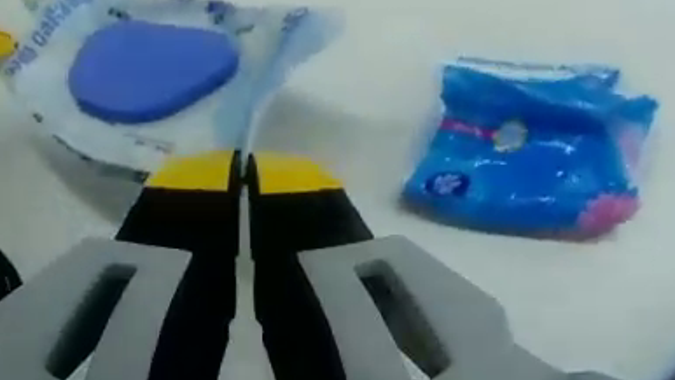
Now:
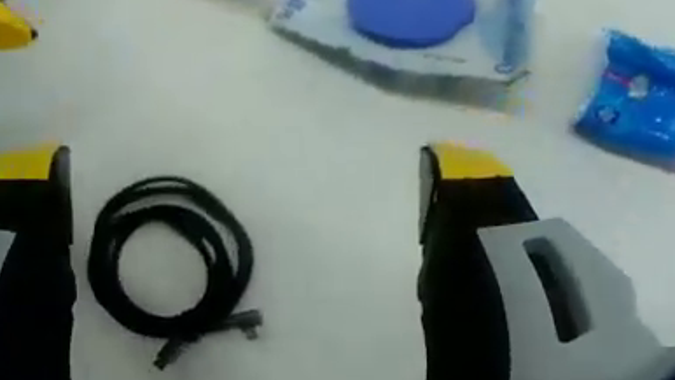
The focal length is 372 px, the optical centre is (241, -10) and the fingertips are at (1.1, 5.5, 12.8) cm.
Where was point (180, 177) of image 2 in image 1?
out of view
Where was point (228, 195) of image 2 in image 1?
[7, 252]
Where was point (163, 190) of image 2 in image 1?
out of view
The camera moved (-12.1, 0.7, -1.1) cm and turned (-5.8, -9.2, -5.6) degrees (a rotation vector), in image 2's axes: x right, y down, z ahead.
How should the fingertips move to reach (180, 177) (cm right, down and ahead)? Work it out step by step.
Match in image 1: out of view, so can't triangulate
Estimated depth ≈ 21.0 cm
Right of the camera ≈ -3.8 cm
Down from the camera ≈ 11.7 cm
Offset = (right, down, depth) − fingertips = (-3.8, 11.7, 21.0) − (1.1, 5.5, 12.8) = (-4.9, 6.2, 8.2) cm
Between the fingers? no
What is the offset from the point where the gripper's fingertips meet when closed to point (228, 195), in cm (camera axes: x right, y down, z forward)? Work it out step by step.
Match in image 1: (7, 252)
Lens distortion: too large to triangulate
Estimated depth ≈ 20.5 cm
Right of the camera ≈ -0.8 cm
Down from the camera ≈ 12.7 cm
Offset = (right, down, depth) − fingertips = (-0.8, 12.7, 20.5) − (1.1, 5.5, 12.8) = (-1.9, 7.2, 7.7) cm
Between the fingers? no
